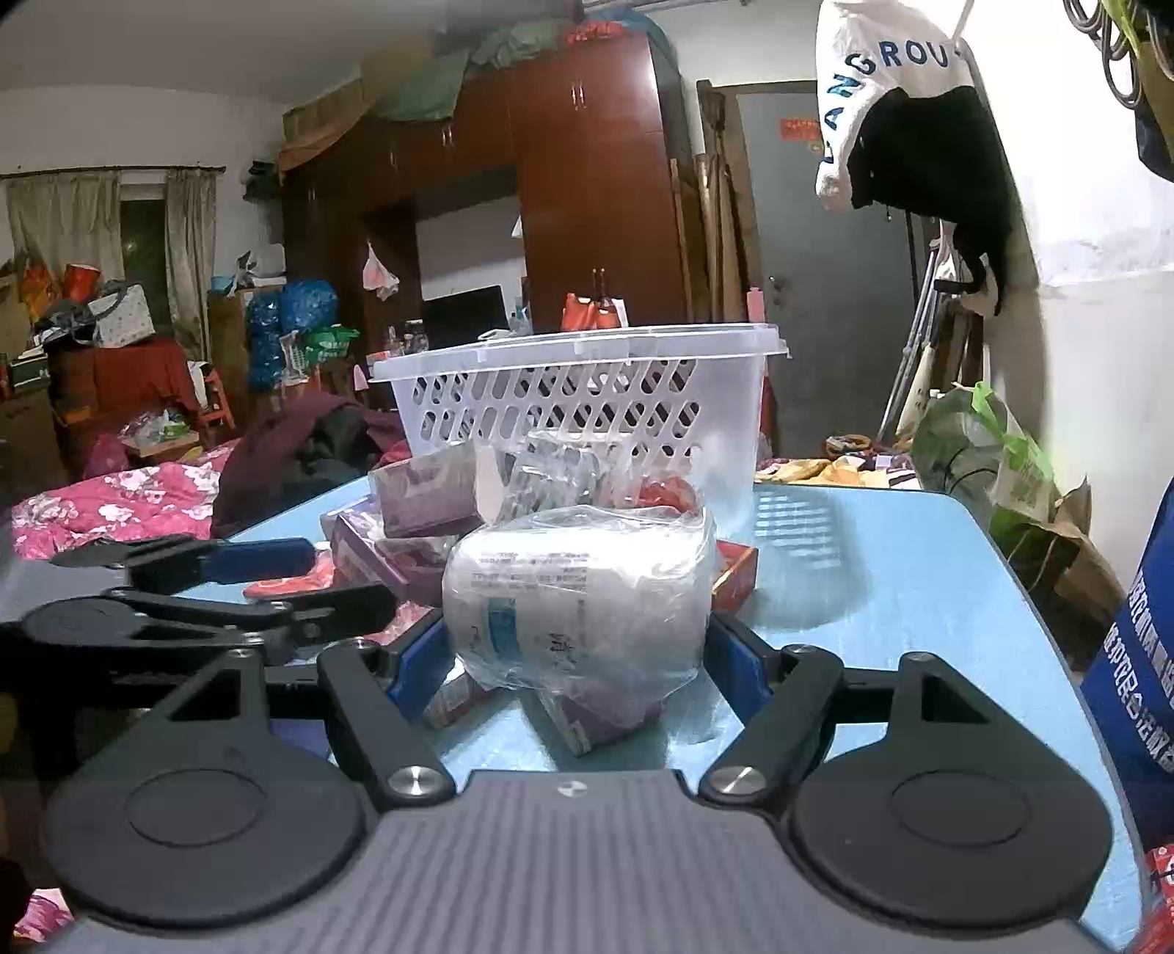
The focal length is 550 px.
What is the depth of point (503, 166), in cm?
246.5
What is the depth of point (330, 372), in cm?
303.4
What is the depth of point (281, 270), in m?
3.317
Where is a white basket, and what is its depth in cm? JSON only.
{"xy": [674, 395], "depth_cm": 31.4}
